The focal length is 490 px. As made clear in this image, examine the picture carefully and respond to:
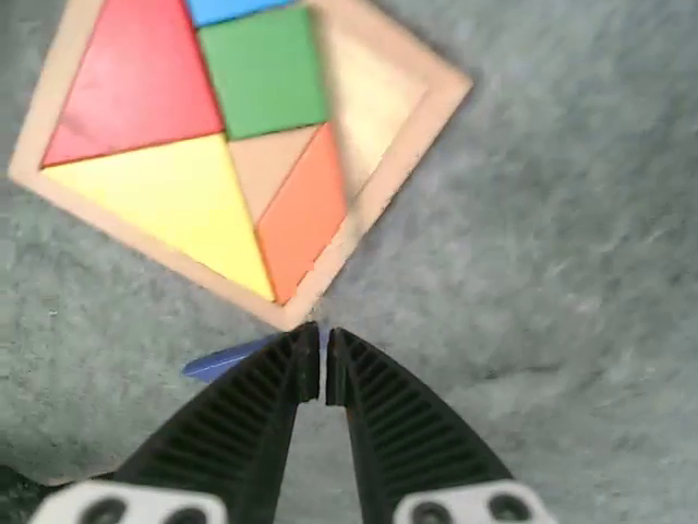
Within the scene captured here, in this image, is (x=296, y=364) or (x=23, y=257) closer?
(x=296, y=364)

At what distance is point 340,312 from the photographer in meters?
0.21

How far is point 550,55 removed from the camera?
17.3cm

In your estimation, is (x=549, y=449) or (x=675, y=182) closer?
(x=675, y=182)

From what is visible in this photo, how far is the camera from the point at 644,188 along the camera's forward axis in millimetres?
192

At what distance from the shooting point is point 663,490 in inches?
10.21

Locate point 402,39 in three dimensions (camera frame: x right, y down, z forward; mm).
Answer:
(14, -74, 163)

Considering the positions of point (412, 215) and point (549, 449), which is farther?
point (549, 449)

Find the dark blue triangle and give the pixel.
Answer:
(229, 360)

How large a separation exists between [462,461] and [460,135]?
0.13 metres

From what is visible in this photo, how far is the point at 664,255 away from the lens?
0.20 metres

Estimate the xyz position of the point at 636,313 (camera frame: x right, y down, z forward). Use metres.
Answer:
(0.119, 0.022, 0.213)

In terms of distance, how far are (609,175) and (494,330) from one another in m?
0.08

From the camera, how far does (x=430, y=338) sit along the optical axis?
0.22m

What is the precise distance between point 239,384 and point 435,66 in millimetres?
122

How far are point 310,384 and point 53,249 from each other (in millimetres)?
147

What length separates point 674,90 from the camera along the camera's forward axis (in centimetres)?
17.8

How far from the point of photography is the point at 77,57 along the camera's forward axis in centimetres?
16.5
